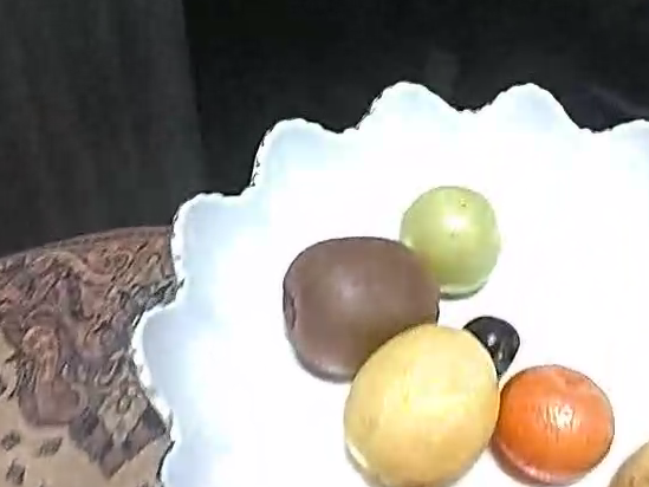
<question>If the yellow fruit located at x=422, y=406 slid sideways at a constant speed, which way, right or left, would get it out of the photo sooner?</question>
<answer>right</answer>
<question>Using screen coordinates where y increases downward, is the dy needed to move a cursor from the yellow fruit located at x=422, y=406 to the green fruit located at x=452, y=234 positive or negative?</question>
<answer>negative</answer>
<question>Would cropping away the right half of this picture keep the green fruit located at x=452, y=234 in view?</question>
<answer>no</answer>
